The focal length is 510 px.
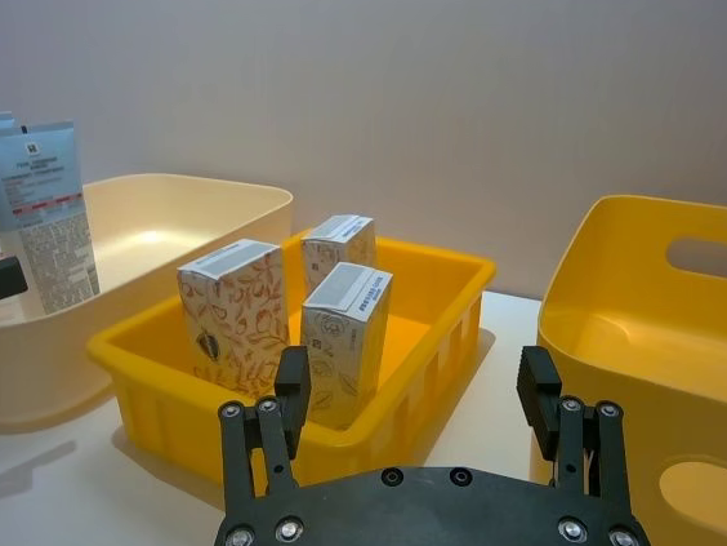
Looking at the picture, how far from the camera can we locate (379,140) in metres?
0.513

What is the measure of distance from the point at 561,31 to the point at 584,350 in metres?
0.269

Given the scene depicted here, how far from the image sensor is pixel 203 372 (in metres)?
0.337

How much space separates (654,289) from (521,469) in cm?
23.1

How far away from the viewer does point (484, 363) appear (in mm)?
404

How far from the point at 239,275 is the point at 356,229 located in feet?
0.327

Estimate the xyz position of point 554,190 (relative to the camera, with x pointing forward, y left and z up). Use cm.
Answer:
(46.0, -17.7, 7.7)

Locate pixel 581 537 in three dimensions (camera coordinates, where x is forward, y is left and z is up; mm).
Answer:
(106, -46, -56)

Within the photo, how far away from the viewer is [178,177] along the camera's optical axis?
624mm

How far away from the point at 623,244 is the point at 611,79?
140mm

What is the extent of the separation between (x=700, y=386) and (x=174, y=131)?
1.995ft

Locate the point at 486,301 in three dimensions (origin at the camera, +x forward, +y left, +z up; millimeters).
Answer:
(502, -123, -28)

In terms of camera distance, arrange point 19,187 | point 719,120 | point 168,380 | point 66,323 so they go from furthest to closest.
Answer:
point 719,120
point 19,187
point 66,323
point 168,380

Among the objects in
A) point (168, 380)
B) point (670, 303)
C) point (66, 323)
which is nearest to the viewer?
point (168, 380)

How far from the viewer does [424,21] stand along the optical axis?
0.451 meters

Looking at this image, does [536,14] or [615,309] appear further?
[615,309]

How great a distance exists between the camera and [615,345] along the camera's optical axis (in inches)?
16.95

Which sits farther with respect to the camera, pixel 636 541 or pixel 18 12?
pixel 18 12

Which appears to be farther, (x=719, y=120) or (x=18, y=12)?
(x=18, y=12)

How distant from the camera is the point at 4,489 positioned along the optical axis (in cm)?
29.3

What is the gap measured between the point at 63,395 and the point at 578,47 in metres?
0.465

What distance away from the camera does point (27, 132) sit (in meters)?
0.351

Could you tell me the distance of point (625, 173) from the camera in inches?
16.91
